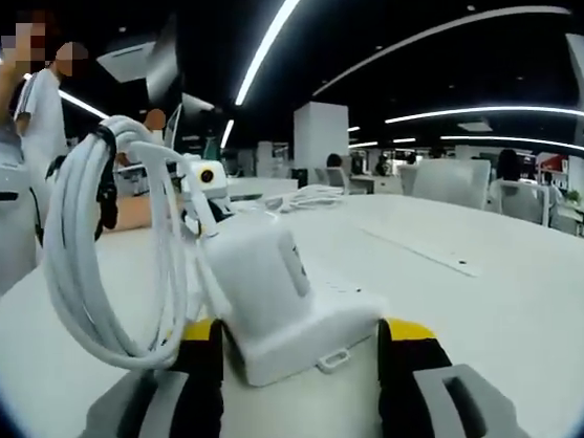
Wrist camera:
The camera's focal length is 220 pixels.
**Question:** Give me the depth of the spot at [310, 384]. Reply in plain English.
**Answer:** The spot at [310, 384] sits about 9 cm away.

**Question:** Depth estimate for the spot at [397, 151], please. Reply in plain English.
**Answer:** About 526 cm.

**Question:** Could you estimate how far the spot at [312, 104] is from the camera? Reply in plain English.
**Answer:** Roughly 456 cm from the viewpoint.

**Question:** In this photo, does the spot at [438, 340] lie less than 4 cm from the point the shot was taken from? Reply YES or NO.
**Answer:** NO.

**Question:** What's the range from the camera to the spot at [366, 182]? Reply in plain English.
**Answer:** 319 cm, roughly.

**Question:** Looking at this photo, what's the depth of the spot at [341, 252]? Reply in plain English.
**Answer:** Around 28 cm.

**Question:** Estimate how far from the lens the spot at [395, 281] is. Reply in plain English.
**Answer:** Approximately 19 cm.

